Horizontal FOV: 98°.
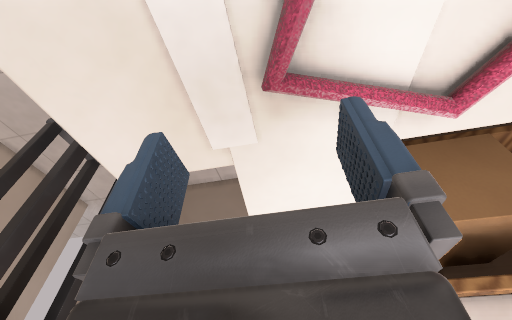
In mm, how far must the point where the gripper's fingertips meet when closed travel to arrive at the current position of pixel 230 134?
100

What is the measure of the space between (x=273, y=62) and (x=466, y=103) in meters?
0.165

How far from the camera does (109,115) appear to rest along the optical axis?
0.213m

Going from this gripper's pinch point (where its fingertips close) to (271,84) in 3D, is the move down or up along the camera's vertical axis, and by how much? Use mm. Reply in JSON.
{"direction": "up", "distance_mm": 46}

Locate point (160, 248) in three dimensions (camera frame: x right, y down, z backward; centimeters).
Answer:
(-2.9, 2.7, -6.7)

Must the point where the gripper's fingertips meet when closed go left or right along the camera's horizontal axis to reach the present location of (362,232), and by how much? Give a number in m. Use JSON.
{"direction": "right", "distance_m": 0.029}

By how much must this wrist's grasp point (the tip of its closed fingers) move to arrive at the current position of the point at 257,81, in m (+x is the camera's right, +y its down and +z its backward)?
(0.002, -0.055, -0.057)

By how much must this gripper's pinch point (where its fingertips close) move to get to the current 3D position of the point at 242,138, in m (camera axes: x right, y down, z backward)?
(-0.013, -0.011, -0.100)

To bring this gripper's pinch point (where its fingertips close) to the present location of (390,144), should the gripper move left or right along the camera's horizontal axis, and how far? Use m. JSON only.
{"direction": "right", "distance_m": 0.052}

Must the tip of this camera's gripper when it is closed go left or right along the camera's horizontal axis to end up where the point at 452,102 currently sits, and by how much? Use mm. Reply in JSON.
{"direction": "right", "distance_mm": 166}

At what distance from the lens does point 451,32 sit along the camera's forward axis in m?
0.166

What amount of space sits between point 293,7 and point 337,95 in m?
0.072

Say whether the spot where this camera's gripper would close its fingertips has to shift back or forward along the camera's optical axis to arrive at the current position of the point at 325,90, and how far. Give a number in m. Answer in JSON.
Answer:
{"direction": "forward", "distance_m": 0.043}

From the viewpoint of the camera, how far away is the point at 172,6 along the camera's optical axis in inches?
5.76

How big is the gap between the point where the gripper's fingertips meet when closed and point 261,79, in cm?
7.9

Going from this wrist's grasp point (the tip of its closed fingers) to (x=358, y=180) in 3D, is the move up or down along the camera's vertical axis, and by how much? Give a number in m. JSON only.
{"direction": "down", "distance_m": 0.020}

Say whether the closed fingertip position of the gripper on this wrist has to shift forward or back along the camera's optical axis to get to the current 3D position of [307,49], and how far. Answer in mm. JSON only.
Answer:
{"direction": "forward", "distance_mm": 39}

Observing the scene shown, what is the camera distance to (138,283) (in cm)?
6.1

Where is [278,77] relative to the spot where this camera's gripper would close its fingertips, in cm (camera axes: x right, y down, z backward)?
(1.8, -5.0, -3.3)
